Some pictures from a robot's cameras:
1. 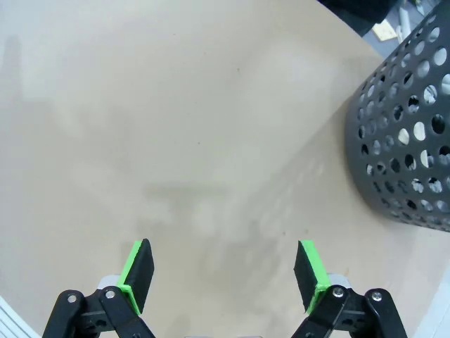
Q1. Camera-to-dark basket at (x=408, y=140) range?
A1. ~17.0 cm

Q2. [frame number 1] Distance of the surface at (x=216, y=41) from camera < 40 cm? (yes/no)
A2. yes

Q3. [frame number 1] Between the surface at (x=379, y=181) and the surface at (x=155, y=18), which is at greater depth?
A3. the surface at (x=155, y=18)

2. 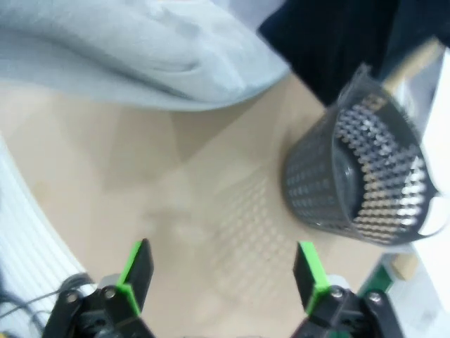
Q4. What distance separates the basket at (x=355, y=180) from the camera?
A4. ~51.9 cm

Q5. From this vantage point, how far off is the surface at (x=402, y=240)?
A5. ~30.7 cm

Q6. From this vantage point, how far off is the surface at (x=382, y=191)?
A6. ~44.7 cm

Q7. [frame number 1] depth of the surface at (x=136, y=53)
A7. ~25.3 cm

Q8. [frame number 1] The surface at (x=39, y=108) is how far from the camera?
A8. ~22.6 cm

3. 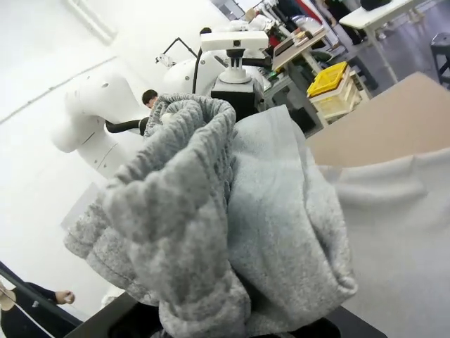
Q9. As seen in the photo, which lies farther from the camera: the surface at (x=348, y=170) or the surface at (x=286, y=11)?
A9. the surface at (x=286, y=11)

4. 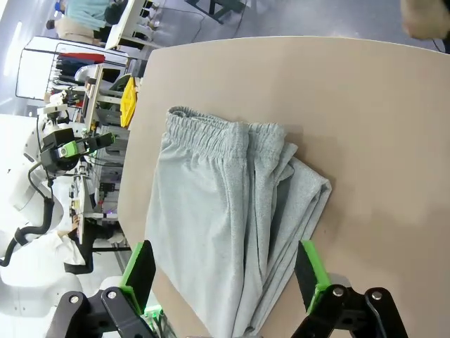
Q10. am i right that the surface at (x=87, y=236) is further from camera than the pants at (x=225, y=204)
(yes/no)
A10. yes

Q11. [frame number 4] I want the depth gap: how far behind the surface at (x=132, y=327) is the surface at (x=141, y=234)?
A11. ~57.9 cm

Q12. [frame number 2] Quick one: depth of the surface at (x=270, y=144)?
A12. ~50.4 cm

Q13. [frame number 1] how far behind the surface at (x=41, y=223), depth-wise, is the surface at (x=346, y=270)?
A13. ~5.4 cm

